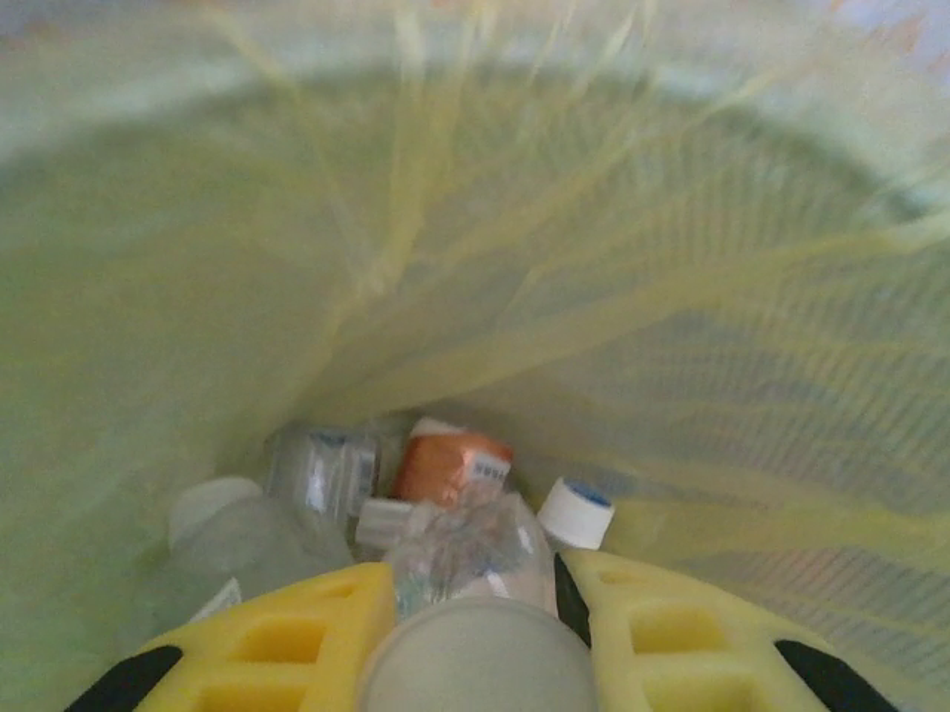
In the real world, how wide is the white cap at (576, 512)? Report lengths in metres. 0.030 metres
